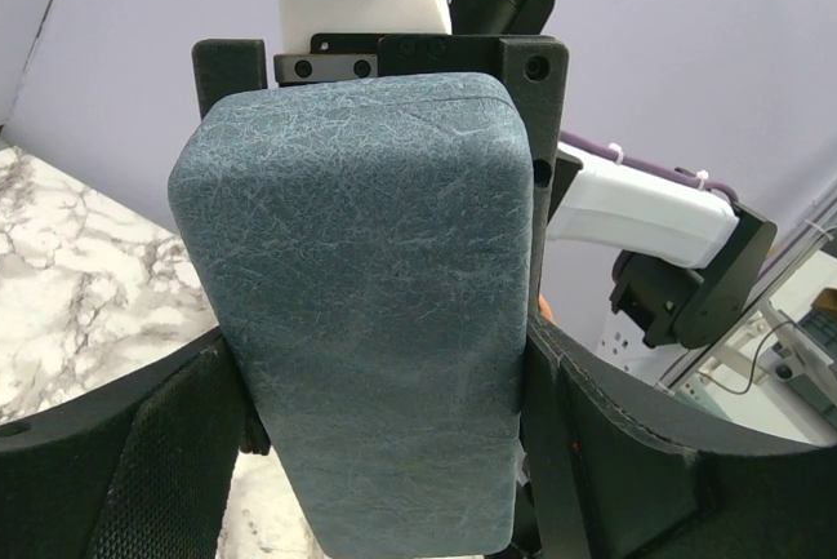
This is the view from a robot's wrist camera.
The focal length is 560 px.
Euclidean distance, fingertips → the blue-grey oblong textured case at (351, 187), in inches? approximately 2.4 inches
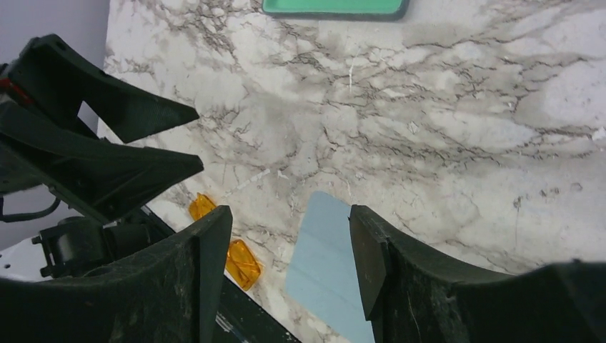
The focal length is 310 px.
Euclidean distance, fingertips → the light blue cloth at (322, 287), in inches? approximately 8.8 inches
